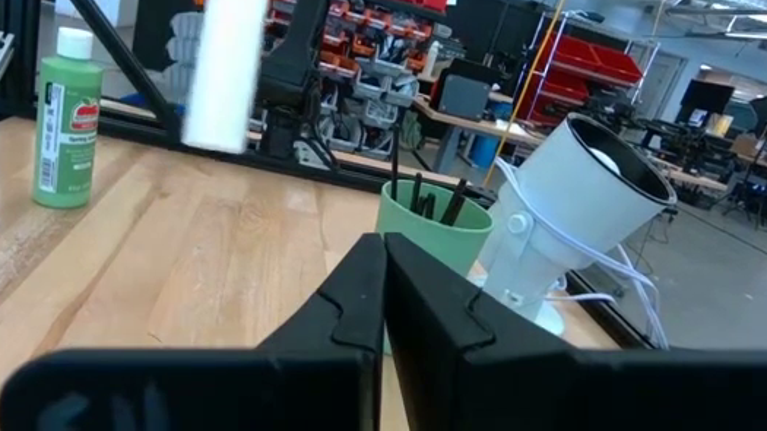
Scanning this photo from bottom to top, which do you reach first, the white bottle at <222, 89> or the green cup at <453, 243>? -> the green cup
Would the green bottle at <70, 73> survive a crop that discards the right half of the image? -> yes
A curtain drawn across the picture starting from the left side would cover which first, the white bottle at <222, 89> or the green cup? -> the white bottle
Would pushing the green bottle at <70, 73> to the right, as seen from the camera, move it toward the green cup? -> yes
